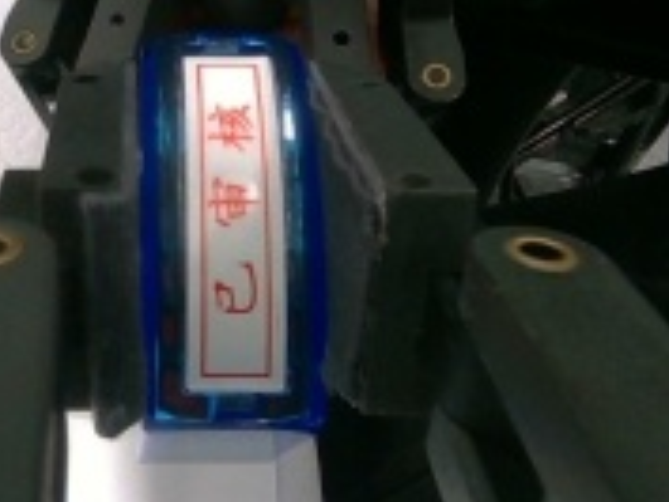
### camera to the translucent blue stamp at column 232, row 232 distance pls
approximately 3.8 inches

